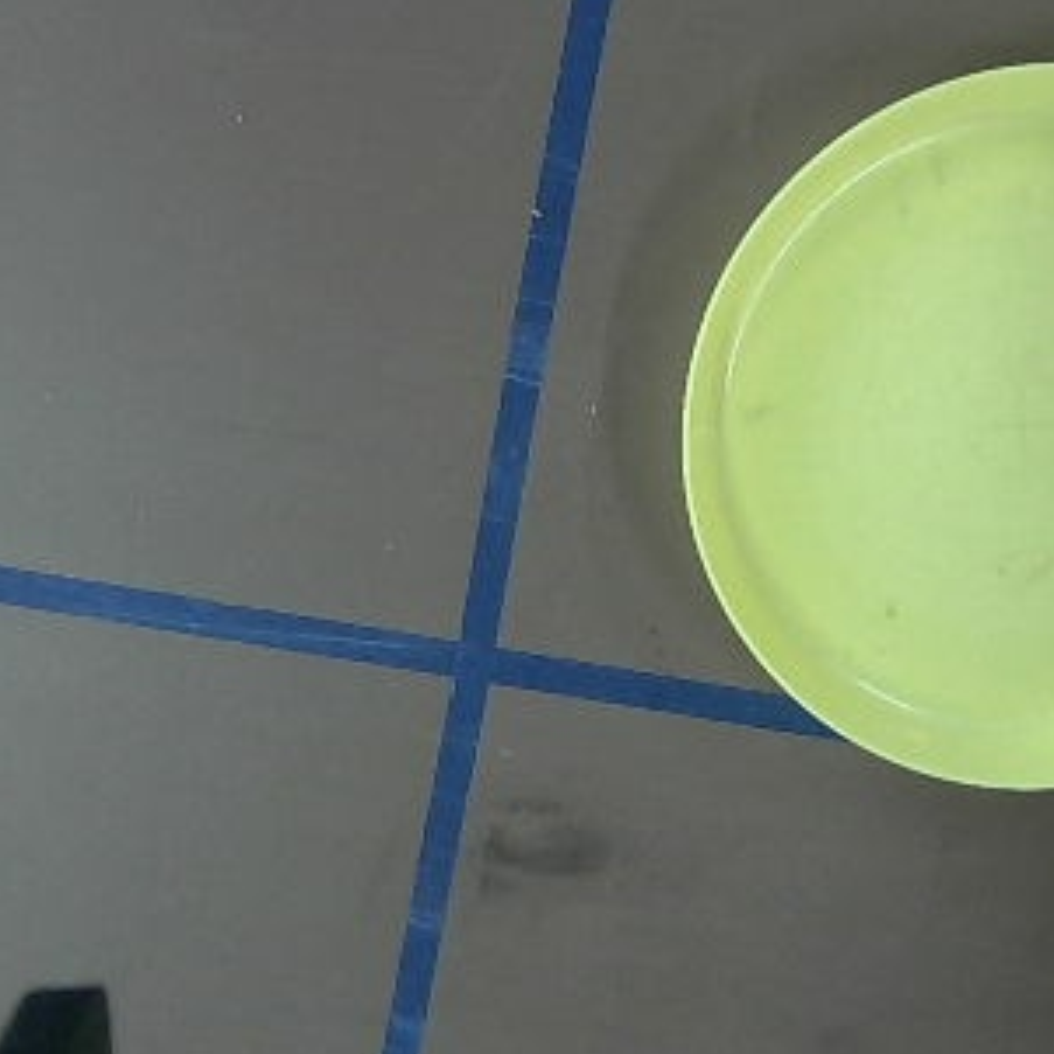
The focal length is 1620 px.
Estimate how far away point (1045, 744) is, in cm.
42.1
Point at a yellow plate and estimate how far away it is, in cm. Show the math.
Location: (1045, 421)
Edges: (1046, 64), (1046, 789)
Size in the image = 789 - 64 = 725 px
True size: about 18.5 cm
Distance from the camera = focal length * true size / size in the image = 1620 * 18.5 / 725 = 41.3 cm
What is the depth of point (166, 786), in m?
0.430
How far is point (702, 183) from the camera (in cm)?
41.2
